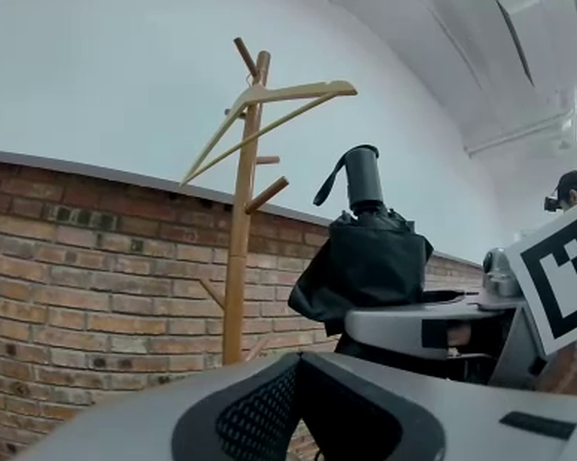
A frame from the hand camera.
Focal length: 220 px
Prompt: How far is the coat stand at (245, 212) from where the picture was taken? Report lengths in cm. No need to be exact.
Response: Approx. 39 cm.

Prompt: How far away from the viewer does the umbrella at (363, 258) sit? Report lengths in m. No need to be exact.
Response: Approx. 0.17 m.

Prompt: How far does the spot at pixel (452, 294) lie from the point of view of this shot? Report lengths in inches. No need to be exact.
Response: Approx. 6 in.

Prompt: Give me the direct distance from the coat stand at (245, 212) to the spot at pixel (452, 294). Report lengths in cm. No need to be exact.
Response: Approx. 32 cm.

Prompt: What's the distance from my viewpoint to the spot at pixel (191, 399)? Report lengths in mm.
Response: Approx. 60 mm.

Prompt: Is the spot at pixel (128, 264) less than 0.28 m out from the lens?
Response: No.

